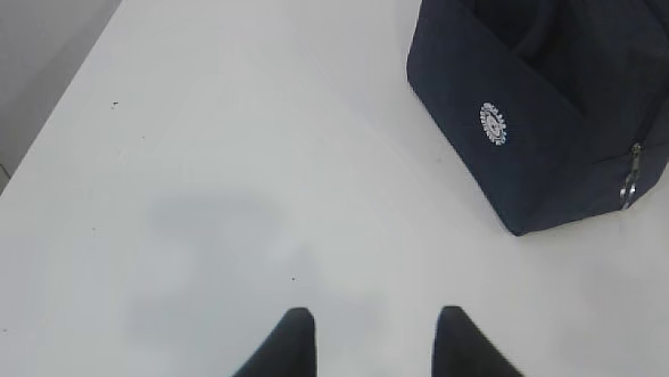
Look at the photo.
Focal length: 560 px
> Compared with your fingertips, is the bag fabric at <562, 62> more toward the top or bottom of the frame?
top
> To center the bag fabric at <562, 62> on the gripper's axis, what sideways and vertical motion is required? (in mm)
right 104, up 33
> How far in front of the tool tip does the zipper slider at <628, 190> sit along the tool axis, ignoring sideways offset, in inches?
9.3
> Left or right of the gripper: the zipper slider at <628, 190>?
right
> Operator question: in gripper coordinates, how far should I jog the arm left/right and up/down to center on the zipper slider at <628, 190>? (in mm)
right 164, down 50
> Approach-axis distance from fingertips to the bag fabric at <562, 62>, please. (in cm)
21.1
